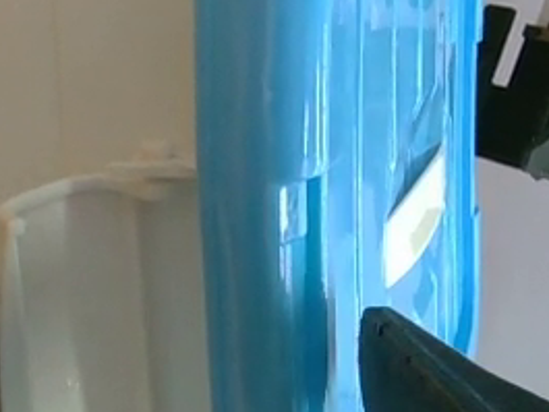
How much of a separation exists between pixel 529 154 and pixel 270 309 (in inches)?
14.93

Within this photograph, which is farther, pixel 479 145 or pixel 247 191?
pixel 479 145

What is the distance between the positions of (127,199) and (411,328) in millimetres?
52

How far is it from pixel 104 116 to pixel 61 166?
0.58 inches

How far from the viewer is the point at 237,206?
0.12m

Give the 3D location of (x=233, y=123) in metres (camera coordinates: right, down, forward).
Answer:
(-0.006, -0.012, 0.122)

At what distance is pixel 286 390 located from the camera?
0.13 m

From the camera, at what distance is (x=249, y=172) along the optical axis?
123 millimetres

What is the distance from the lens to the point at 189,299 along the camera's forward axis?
0.14m

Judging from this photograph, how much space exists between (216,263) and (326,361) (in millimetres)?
27

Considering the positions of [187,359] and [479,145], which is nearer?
[187,359]

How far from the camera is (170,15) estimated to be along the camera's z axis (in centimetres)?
14.2

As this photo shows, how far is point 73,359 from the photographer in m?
0.14

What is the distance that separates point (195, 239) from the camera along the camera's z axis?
0.14 metres

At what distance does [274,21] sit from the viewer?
0.12 meters

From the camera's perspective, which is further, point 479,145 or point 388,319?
point 479,145

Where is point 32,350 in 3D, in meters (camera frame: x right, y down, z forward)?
(-0.042, 0.025, 0.135)

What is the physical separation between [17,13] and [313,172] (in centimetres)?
7.1

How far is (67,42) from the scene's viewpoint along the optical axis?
5.97 inches

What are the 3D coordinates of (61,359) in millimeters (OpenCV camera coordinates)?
(-38, 27, 139)

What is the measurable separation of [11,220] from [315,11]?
0.06 metres
